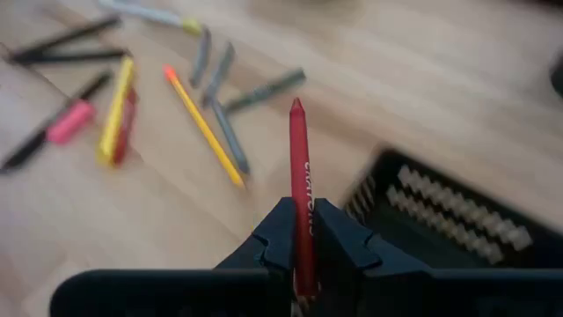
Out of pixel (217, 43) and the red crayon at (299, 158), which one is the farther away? pixel (217, 43)
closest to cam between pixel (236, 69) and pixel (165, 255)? pixel (165, 255)
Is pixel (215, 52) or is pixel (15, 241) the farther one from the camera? pixel (215, 52)
